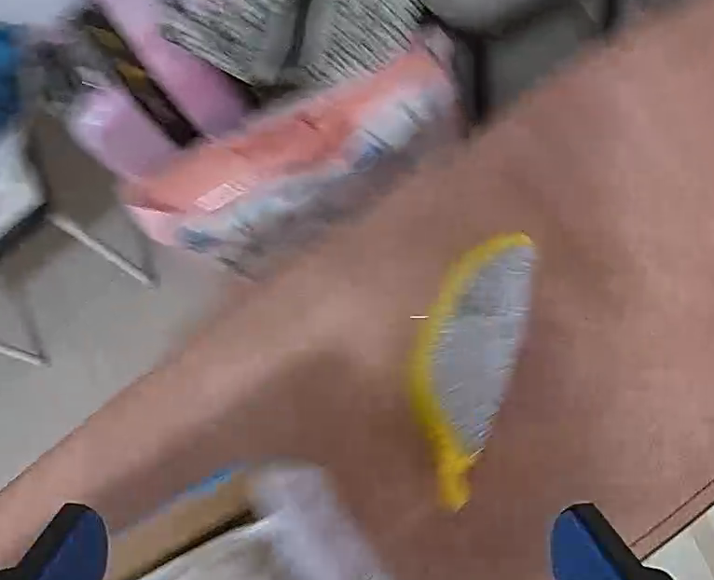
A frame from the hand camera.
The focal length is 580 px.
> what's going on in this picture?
it's a blurry, tilted view of a brown tabletop with a flat grey item with a yellow edge on it, a pinkish plastic package behind the table, and dark blue gripper tips at the bottom corners.
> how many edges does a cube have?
twelve
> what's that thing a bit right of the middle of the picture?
it's a flat, leaf-shaped grey piece with a yellow edge, maybe a scrubbing pad.
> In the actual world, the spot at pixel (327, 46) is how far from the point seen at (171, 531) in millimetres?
712 millimeters
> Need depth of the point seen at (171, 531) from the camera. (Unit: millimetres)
209 millimeters
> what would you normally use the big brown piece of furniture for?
putting things on or working at
